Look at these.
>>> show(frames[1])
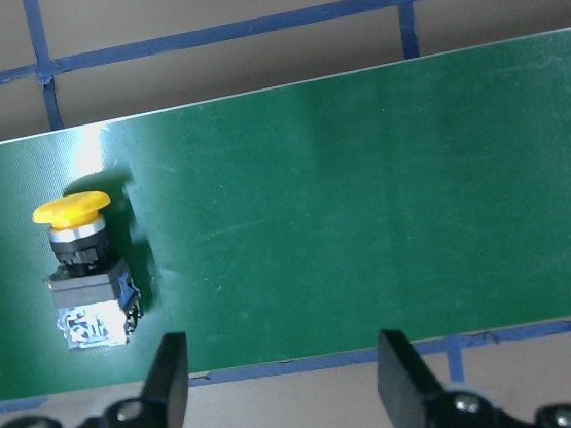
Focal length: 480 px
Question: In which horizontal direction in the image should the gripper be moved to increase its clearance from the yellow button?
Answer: right

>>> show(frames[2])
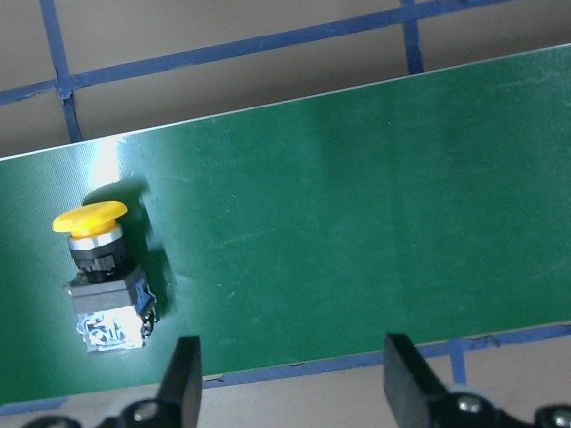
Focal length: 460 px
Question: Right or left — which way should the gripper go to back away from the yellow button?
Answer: right

